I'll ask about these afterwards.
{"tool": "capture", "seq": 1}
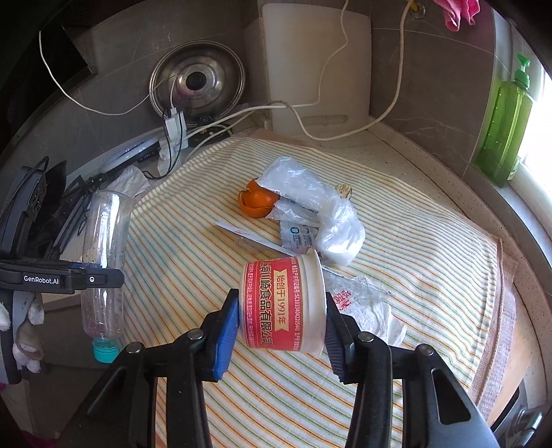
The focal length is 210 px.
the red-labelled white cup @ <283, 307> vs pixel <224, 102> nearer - The red-labelled white cup @ <283, 307>.
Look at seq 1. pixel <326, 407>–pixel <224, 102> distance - 740 millimeters.
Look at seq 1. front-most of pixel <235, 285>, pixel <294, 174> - Pixel <235, 285>.
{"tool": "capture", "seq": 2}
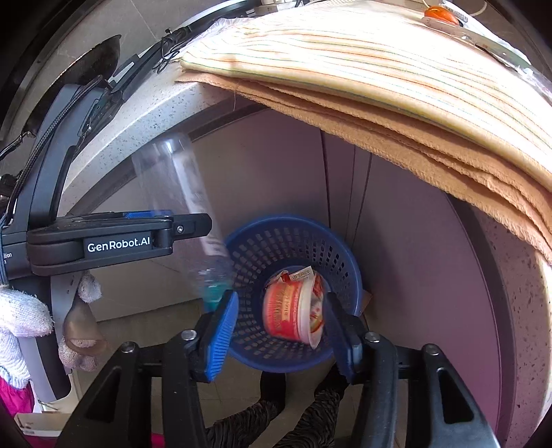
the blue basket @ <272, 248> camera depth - 429 millimeters.
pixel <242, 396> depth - 739 millimeters.
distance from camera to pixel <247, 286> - 455 millimeters.
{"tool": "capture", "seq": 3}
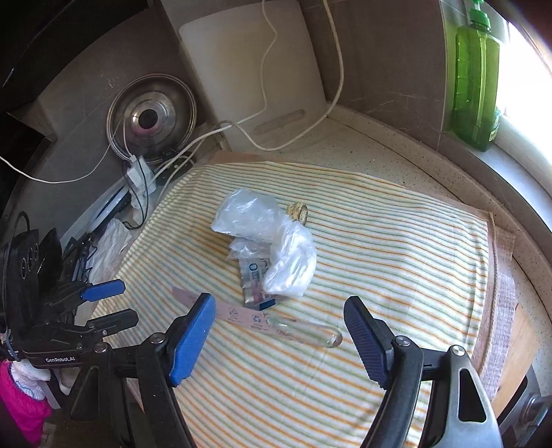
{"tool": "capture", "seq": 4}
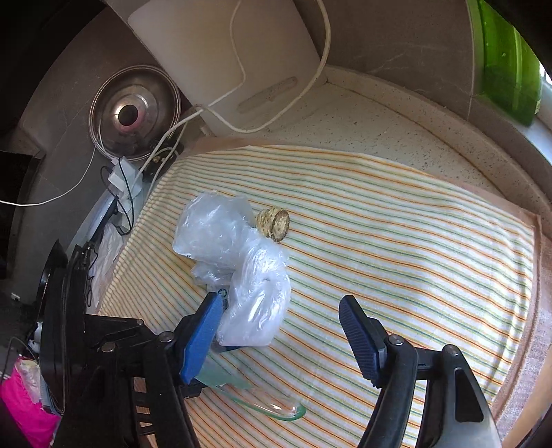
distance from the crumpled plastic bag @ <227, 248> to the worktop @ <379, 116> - 304 millimeters.
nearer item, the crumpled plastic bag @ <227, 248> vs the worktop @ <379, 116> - The crumpled plastic bag.
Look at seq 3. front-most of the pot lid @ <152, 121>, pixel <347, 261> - Pixel <347, 261>.
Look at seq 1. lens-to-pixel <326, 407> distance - 130 millimeters.
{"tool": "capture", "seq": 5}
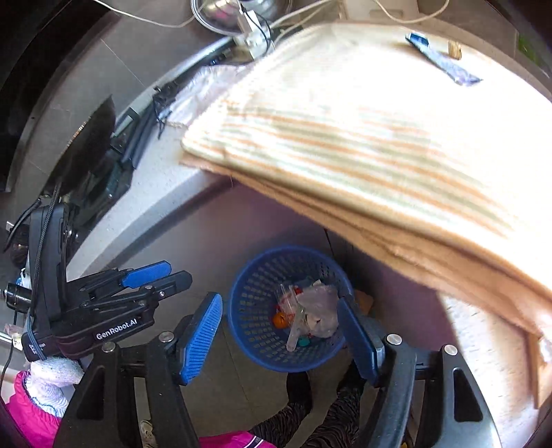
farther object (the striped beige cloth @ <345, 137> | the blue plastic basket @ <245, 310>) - The blue plastic basket.
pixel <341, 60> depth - 205 millimeters.
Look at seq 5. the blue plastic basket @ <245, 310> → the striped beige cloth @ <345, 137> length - 421 millimeters.
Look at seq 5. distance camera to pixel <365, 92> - 165 millimeters.
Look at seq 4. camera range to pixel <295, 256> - 202 millimeters.
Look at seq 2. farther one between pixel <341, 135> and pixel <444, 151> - Pixel <341, 135>.
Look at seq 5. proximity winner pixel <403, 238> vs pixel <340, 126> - Pixel <403, 238>.
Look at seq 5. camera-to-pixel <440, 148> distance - 112 millimeters.
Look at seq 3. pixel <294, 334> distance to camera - 199 millimeters.
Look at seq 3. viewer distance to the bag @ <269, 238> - 249 millimeters.
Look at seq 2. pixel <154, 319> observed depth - 900 millimeters.
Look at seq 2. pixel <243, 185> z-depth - 317 millimeters.
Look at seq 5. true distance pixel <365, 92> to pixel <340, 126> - 63 millimeters.
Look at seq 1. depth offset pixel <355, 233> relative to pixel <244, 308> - 111 millimeters.
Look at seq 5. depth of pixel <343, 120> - 160 millimeters.
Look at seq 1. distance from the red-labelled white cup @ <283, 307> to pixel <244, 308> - 21 millimeters.
